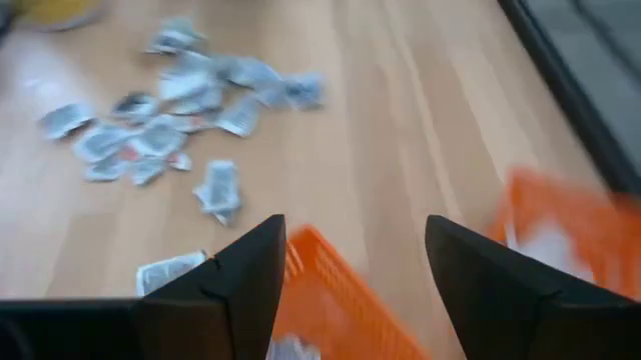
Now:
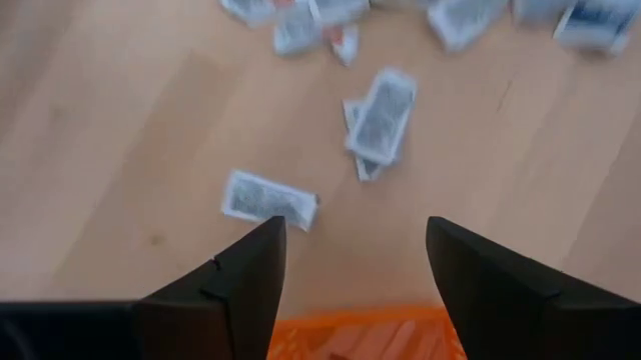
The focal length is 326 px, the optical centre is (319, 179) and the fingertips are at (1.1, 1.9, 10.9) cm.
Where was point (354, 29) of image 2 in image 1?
[182, 151]
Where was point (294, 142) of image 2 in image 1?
[172, 228]
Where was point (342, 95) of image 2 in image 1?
[190, 187]
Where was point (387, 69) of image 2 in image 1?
[212, 162]
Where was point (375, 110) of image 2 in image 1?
[214, 184]
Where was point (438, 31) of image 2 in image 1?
[232, 131]
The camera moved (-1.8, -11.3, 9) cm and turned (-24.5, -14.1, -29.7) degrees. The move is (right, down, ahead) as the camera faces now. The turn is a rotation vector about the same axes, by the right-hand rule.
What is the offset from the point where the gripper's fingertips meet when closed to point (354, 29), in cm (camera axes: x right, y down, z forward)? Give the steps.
In image 1: (182, 151)
Lens distortion: small
With the camera's turn undone = (182, 151) rotated by (24.5, 14.1, 29.7) degrees = (324, -47)
Parallax in y = -47 - 29 = -76 px
Pixels from centre = -47 - 179 = -226 px
Depth = (focal length * move down - pixels from centre * move ahead) / parallax = (326 * (-11.3) - (-226) * 9) / (-76) = (-3683.8 - (-2034)) / (-76) = -1649.8 / (-76) = 21.7 cm
Right of the camera = (x - centre x) * depth / focal length = (354 - 319) * 21.7 / 326 = 2.3 cm
Down from the camera = (y - centre y) * depth / focal length = (29 - 179) * 21.7 / 326 = -10.0 cm
Offset = (right, down, depth) - fingertips = (2.3, -10.0, 21.7) - (1.1, 1.9, 10.9) = (1.2, -11.9, 10.8) cm
Would closing now pinch that exact spot? no
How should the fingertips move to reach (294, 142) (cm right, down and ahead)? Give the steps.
In image 1: (172, 228)
Lens distortion: small
With the camera's turn undone = (172, 228) rotated by (24.5, 14.1, 29.7) degrees = (283, 33)
Parallax in y = 33 - 142 = -109 px
Pixels from centre = 33 - 179 = -146 px
Depth = (focal length * move down - pixels from centre * move ahead) / parallax = (326 * (-11.3) - (-146) * 9) / (-109) = (-3683.8 - (-1314)) / (-109) = -2369.8 / (-109) = 21.7 cm
Right of the camera = (x - centre x) * depth / focal length = (294 - 319) * 21.7 / 326 = -1.7 cm
Down from the camera = (y - centre y) * depth / focal length = (142 - 179) * 21.7 / 326 = -2.5 cm
Offset = (right, down, depth) - fingertips = (-1.7, -2.5, 21.7) - (1.1, 1.9, 10.9) = (-2.8, -4.4, 10.8) cm
Would closing now pinch that exact spot? no
